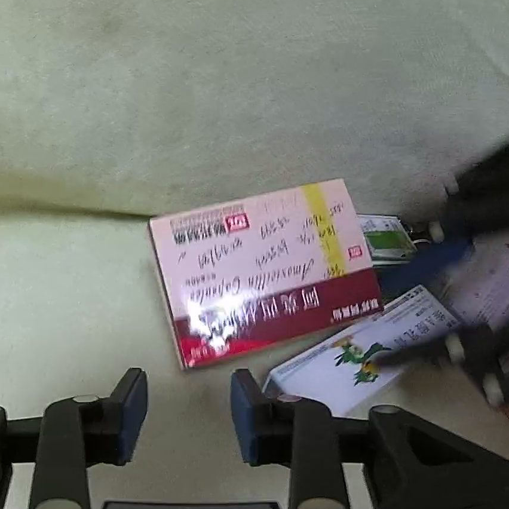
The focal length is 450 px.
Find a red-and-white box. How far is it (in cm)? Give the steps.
Pixel: (255, 272)
Endpoints: (165, 294), (367, 247)
Apparent size = sqrt((367 - 165)**2 + (294 - 247)**2) = 207 px
Physical size ~ 10.0 cm
Distance from the camera = focal length * physical size / apparent size = 450 * 10.0 / 207 = 21.7 cm
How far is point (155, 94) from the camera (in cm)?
22.8
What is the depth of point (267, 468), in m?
0.18
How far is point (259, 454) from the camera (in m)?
0.10
